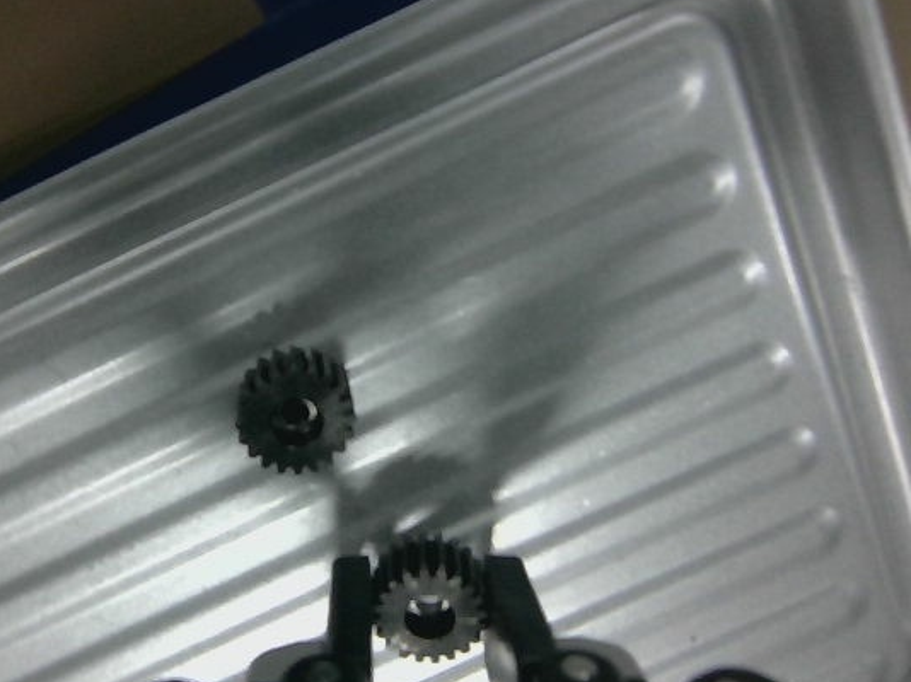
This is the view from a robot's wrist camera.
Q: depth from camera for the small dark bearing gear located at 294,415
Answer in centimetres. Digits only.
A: 14.4
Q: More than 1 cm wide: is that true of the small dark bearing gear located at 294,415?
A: yes
